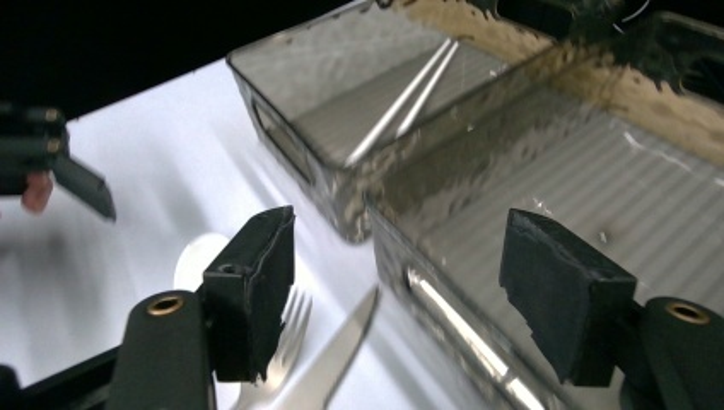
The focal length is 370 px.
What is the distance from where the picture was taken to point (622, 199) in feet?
0.823

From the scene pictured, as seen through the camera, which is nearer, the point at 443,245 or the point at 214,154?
the point at 443,245

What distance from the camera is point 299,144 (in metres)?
0.210

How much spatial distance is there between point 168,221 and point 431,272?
0.721 ft

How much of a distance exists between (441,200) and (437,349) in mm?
89

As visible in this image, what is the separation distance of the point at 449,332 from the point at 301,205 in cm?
14.6

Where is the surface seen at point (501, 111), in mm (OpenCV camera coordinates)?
(82, -55, 215)

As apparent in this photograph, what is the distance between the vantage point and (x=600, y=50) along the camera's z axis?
249 millimetres

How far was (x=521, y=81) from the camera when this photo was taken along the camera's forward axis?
0.240 m

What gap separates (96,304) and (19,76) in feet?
1.067

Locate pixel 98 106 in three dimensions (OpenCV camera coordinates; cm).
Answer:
(-29.8, -11.3, 41.7)

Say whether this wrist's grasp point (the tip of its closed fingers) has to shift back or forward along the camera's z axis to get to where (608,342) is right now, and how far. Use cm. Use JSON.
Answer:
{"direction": "back", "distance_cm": 4.4}

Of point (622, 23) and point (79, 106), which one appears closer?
point (622, 23)

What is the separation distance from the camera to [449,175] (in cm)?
22.4

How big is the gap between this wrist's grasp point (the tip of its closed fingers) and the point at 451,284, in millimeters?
47

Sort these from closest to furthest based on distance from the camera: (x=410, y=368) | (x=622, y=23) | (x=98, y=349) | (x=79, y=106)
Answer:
(x=410, y=368) < (x=98, y=349) < (x=622, y=23) < (x=79, y=106)

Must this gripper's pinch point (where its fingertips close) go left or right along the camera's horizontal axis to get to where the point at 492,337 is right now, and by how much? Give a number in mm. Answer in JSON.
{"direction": "right", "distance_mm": 39}

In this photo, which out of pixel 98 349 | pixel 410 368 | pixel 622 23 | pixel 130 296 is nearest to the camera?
pixel 410 368

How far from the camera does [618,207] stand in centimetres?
24.7

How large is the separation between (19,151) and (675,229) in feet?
1.246

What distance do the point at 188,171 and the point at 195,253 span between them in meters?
0.107

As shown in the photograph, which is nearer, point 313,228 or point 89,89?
point 313,228

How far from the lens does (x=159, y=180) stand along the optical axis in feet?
1.020

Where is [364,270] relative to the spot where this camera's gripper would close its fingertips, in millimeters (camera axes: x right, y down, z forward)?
(-7, 33, 126)

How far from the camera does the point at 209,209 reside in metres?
0.284

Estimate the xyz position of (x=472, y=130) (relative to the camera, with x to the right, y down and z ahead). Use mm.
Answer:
(62, -42, 207)

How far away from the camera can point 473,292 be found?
0.723 feet
